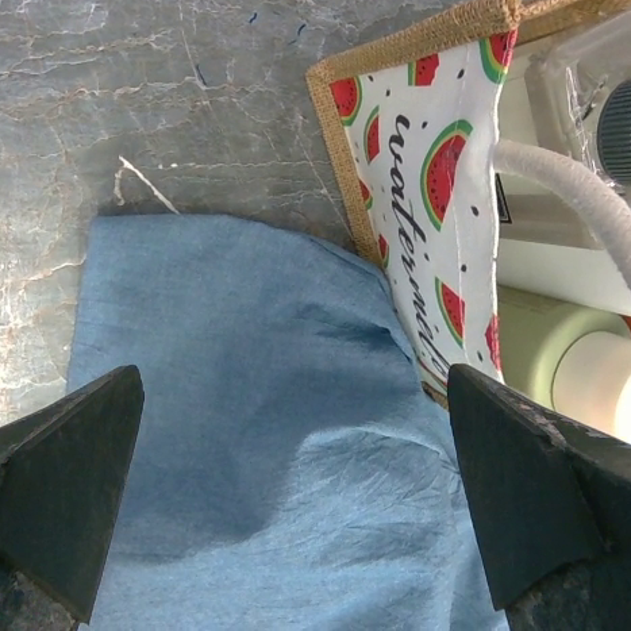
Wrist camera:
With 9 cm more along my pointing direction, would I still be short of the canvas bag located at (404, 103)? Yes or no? yes
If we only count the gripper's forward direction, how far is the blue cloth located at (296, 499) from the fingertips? 0.9 cm
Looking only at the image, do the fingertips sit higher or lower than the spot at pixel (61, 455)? higher
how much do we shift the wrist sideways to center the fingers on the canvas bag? right: 5.1 cm
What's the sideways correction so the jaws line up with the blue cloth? right: 0.1 cm
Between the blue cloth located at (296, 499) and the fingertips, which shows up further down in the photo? the blue cloth located at (296, 499)
